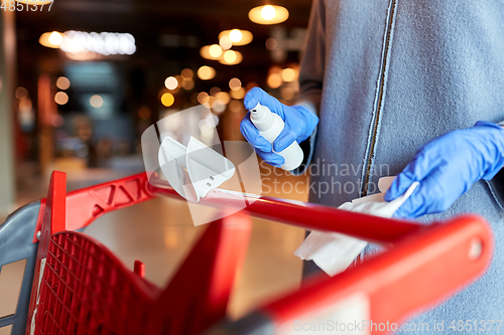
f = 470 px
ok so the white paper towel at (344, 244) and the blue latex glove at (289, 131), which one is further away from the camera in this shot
The blue latex glove
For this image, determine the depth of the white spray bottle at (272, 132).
735 millimeters
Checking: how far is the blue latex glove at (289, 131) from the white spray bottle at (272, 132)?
32 millimeters
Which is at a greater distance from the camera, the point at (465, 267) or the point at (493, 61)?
The point at (493, 61)
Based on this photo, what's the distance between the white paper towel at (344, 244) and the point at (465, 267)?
140 millimeters
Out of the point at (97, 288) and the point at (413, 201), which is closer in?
The point at (97, 288)
